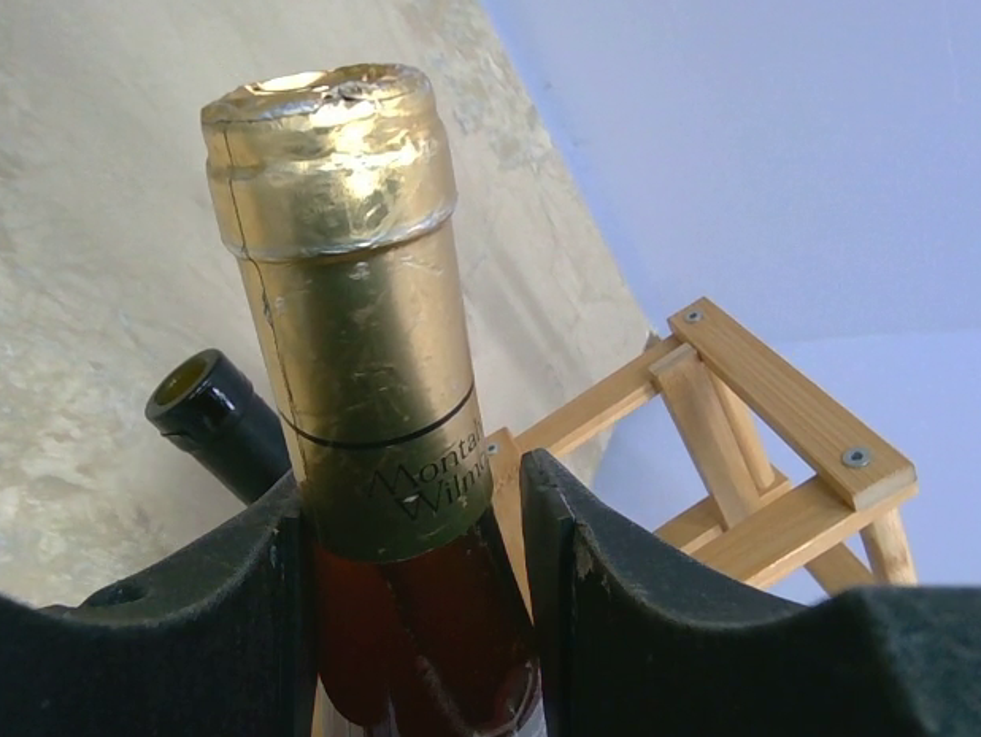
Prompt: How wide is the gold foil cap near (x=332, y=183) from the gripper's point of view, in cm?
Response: 2.8cm

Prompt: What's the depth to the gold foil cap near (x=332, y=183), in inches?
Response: 3.1in

